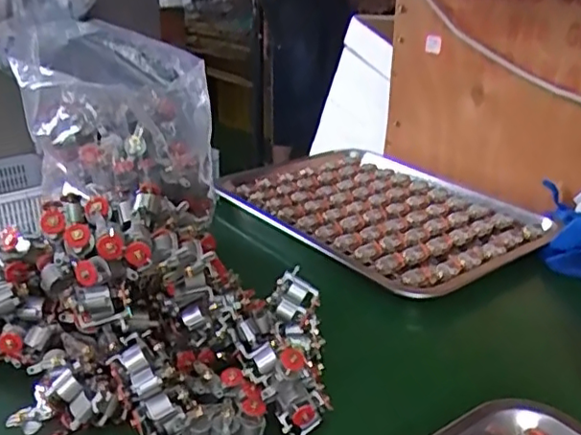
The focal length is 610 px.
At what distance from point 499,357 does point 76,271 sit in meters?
0.326

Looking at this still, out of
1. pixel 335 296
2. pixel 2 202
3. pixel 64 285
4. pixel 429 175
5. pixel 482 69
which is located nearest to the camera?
pixel 64 285

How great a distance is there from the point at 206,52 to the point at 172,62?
1.964m

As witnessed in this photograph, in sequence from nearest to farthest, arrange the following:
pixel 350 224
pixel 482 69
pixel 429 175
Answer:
pixel 350 224 → pixel 482 69 → pixel 429 175

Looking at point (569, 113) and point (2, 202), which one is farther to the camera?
point (2, 202)

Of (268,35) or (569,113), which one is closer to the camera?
(569,113)

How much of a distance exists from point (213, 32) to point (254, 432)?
2.626m

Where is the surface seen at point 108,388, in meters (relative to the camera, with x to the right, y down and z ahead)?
(-0.115, 0.108, 0.386)

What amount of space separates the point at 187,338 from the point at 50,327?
90mm

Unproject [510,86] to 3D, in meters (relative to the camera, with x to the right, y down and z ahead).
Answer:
(0.253, -0.151, 0.703)

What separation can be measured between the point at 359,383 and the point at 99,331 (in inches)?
7.22

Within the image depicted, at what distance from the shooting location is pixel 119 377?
378 mm

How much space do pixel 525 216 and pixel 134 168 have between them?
437 mm

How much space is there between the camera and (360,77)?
111.1 cm

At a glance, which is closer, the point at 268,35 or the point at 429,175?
the point at 429,175

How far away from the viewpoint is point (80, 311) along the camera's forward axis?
0.349 m

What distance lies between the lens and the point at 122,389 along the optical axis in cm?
37.6

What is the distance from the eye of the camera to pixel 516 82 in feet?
2.278

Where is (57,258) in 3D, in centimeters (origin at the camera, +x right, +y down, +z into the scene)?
(-13.9, 2.4, 36.3)

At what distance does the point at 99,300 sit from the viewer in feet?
1.144

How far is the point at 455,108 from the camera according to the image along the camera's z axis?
0.791m

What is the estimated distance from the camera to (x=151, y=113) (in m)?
0.473

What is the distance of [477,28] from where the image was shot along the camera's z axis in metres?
0.733
